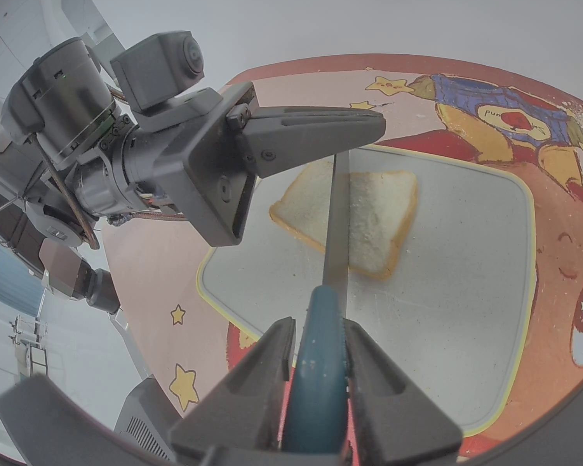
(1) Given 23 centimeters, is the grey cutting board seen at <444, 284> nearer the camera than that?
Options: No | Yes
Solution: Yes
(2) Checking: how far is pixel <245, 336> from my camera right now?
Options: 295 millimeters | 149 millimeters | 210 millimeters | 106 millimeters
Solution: 149 millimeters
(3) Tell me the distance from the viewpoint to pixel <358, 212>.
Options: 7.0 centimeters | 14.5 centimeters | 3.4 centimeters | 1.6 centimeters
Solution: 14.5 centimeters
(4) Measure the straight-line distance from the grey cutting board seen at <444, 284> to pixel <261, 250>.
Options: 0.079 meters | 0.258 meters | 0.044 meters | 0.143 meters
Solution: 0.143 meters
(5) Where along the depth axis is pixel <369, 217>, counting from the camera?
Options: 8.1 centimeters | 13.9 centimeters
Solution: 13.9 centimeters
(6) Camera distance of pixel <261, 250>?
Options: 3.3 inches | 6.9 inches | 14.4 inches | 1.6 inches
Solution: 6.9 inches
